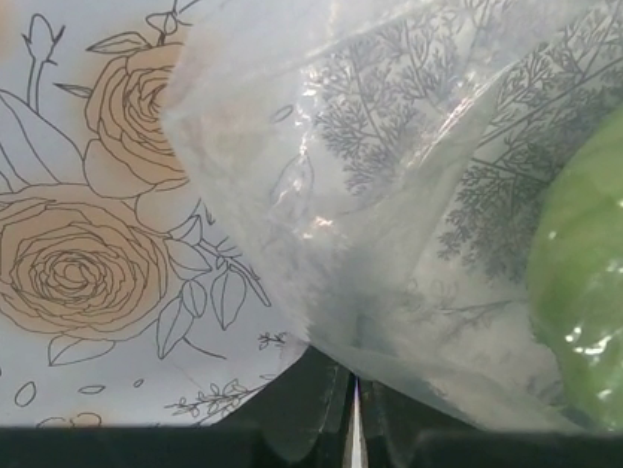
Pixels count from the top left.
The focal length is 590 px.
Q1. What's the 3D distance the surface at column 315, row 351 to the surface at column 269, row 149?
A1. approximately 1.6 inches

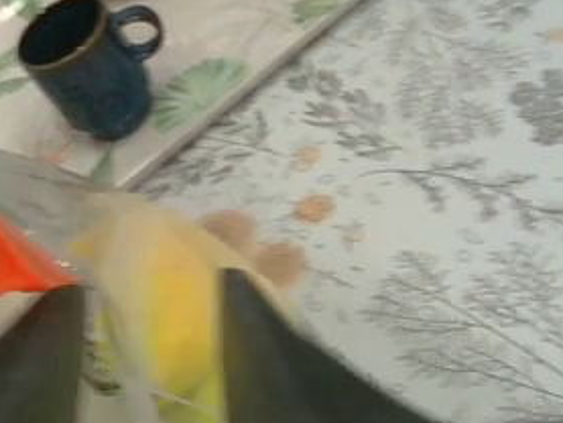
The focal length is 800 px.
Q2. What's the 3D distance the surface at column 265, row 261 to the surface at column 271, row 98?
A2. approximately 4.7 inches

